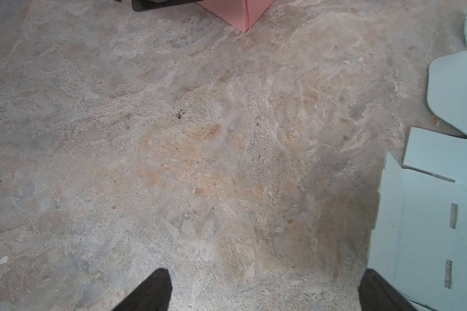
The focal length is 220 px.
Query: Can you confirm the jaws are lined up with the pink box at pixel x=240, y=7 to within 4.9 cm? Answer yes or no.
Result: no
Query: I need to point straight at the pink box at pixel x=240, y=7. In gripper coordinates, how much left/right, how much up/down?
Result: left by 1.9 cm, up by 11.6 cm
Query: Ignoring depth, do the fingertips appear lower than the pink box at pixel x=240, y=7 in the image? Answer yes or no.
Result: yes
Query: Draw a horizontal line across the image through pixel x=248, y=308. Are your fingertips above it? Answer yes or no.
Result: yes
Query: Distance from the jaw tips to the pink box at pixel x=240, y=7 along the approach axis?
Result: 22.8 cm
